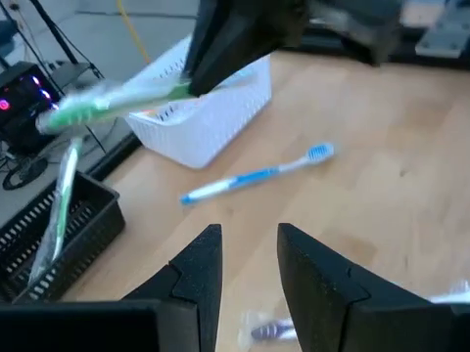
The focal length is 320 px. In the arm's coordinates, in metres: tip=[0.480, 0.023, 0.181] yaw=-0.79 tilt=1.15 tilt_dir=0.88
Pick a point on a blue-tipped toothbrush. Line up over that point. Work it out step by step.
Blue-tipped toothbrush: pixel (320, 152)
Going straight down, the gripper lands: below the image
Error right in the image ~ 0.075 m
Error up in the image ~ 0.219 m
Image right, in the arm's axes = (cos(yaw), sin(yaw)) = (cos(-0.79), sin(-0.79)) = (0.704, -0.710)
Image up, in the arm's axes = (-sin(yaw), cos(yaw)) = (0.710, 0.704)
Move = error right * image right + error up * image up = 0.075 * (0.704, -0.710) + 0.219 * (0.710, 0.704) = (0.208, 0.101) m
Target = tip + move = (0.480, 0.023) + (0.208, 0.101) = (0.688, 0.124) m
Length of the move = sqrt(0.208**2 + 0.101**2) = 0.231 m
Lined up already (within 0.02 m)? 0.231 >= 0.02, so no
